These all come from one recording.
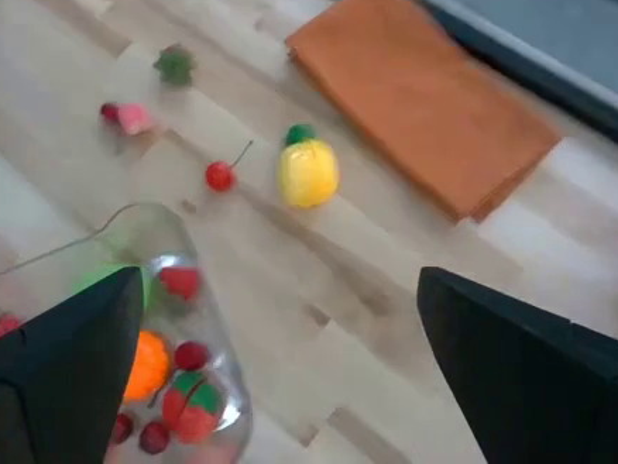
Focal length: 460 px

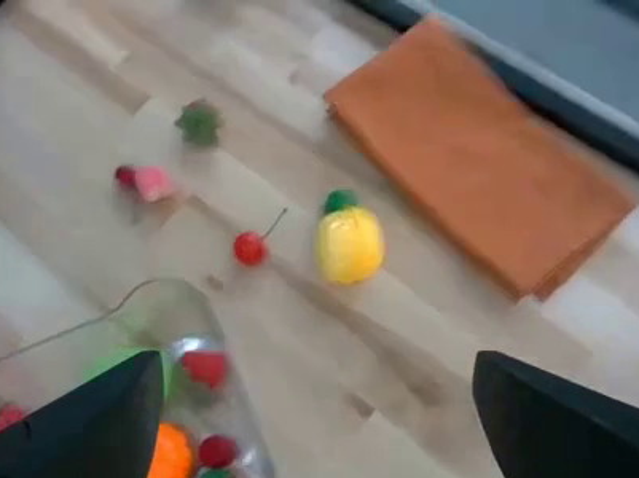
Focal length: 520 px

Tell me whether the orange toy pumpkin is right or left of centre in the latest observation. Left.
